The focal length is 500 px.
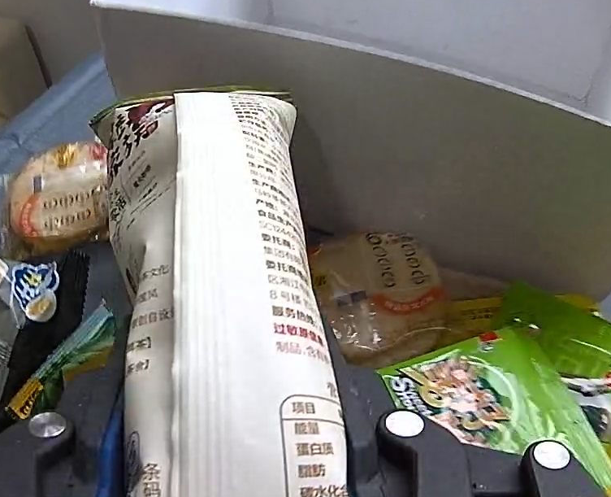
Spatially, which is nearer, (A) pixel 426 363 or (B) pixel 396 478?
(B) pixel 396 478

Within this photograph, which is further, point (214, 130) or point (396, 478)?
point (214, 130)

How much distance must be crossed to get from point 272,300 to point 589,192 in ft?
0.54

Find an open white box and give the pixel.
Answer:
(392, 143)

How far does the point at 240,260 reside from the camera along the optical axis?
3.63 inches

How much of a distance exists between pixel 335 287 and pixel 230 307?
14.2cm

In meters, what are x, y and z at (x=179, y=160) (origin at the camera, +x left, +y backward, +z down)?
(0.028, -0.109, -0.020)

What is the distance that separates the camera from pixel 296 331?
8.7cm

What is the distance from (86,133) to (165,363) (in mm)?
302

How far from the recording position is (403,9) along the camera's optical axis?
357mm

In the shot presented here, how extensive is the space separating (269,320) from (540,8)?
0.34 m

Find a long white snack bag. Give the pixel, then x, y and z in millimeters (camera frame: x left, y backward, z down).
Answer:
[237, 372], at (10, -77, 20)

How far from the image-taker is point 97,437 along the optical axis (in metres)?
0.07

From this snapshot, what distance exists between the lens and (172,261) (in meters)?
0.09

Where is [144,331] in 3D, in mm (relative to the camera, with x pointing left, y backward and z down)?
(28, -86, 15)

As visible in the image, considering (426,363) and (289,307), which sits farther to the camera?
(426,363)

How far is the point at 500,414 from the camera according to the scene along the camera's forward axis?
14.4 cm

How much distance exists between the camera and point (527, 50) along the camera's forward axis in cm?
33.7

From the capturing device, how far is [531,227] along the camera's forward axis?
0.712 ft
